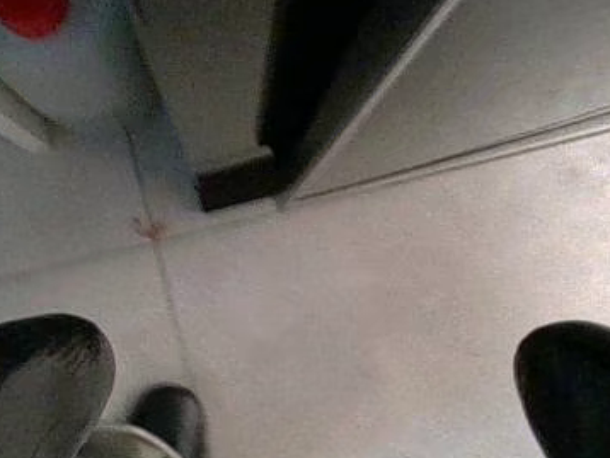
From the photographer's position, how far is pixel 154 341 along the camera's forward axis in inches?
24.17

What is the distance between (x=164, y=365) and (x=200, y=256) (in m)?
0.105

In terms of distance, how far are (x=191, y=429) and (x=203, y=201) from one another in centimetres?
20.1

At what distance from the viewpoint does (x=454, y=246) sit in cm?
66.0

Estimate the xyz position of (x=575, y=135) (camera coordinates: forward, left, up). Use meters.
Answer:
(0.693, -0.259, 0.089)

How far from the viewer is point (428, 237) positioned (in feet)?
2.158

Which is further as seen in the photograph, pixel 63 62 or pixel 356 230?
pixel 356 230

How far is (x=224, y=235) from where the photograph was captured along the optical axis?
0.634 meters

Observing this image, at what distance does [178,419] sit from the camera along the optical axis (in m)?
0.572

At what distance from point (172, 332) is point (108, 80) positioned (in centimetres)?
23.6

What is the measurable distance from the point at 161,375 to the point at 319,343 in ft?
0.487

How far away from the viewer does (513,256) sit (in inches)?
26.27

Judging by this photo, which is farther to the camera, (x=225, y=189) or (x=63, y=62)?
(x=225, y=189)

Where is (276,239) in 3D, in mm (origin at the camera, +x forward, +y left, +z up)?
(641, 27, -10)

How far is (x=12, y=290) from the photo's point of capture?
23.61 inches

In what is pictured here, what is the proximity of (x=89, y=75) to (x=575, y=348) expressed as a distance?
1.482 ft

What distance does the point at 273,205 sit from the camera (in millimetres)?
640

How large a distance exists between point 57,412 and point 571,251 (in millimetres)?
655

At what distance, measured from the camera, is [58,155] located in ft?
2.010

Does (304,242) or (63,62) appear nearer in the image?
(63,62)

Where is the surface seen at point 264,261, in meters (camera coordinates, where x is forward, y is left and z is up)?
(0.638, 0.038, -0.031)
